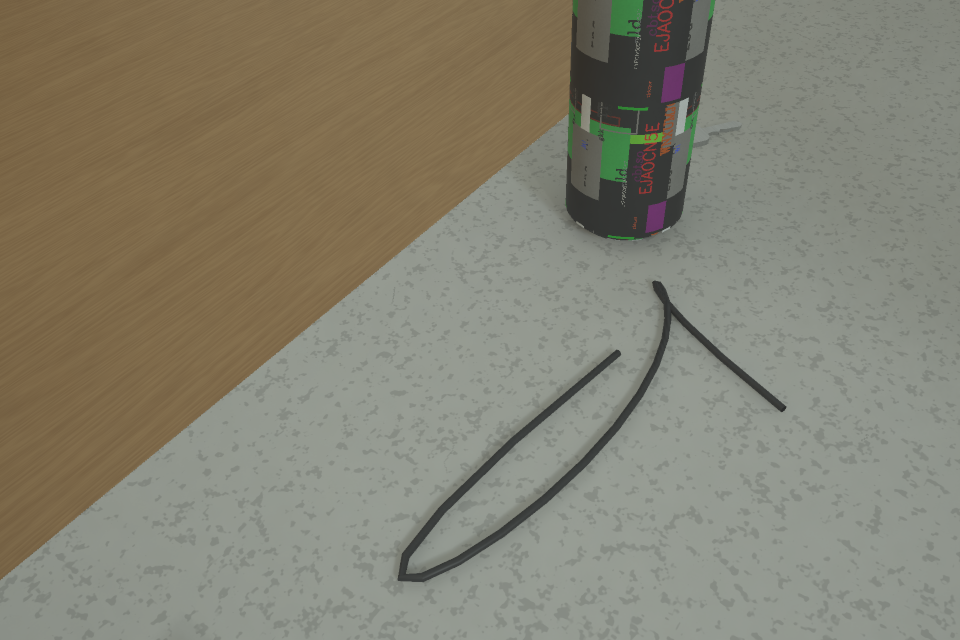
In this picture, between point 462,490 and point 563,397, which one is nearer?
point 462,490

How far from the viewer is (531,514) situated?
307 mm

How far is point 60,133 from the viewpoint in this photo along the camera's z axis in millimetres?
2284

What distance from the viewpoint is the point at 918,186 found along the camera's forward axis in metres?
0.45

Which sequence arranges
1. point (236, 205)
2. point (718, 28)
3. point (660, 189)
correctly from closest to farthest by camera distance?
point (660, 189), point (718, 28), point (236, 205)

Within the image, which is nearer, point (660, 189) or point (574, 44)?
point (574, 44)

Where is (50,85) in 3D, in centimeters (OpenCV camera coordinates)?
(-130.3, -71.2, 250.0)

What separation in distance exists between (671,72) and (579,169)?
2.69 inches

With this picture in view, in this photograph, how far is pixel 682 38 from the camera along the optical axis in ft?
1.14

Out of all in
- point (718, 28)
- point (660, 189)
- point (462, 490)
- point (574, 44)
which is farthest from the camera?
point (718, 28)

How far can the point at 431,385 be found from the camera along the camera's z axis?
359mm

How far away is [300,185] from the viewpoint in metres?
2.04

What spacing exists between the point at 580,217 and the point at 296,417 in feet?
0.58

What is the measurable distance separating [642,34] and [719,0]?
34.4 centimetres

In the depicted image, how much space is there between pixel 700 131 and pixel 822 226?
0.10 meters

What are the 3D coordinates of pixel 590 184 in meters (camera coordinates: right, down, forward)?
(0.054, -0.067, 0.406)

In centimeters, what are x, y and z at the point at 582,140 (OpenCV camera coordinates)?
(4.9, -8.6, 39.5)

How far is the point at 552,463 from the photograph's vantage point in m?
0.33

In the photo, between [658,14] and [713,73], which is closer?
[658,14]

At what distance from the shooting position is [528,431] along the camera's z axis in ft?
1.10

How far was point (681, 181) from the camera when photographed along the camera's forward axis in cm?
40.8

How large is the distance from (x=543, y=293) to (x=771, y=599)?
0.17 metres
